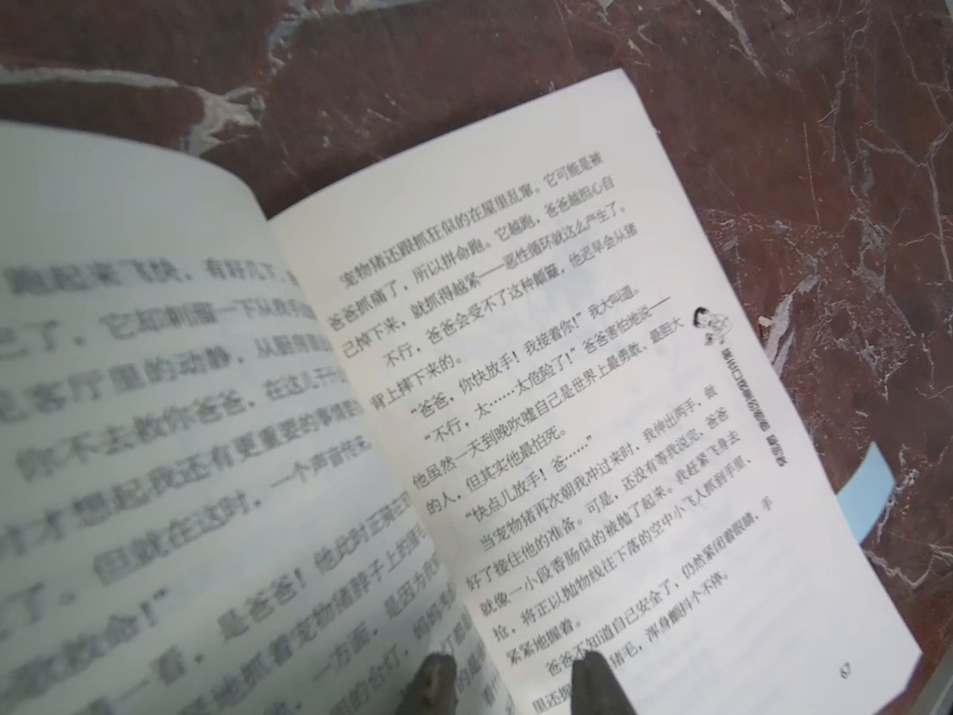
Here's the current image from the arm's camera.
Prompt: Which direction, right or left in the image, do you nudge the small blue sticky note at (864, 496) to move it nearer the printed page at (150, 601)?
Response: Left.

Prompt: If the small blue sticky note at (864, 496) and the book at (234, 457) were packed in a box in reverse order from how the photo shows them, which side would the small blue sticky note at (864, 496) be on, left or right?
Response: Left.

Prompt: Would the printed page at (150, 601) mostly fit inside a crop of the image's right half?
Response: No.

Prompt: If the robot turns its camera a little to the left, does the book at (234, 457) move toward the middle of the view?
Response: Yes.

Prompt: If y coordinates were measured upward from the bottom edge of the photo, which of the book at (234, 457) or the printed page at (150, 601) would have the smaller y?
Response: The printed page.

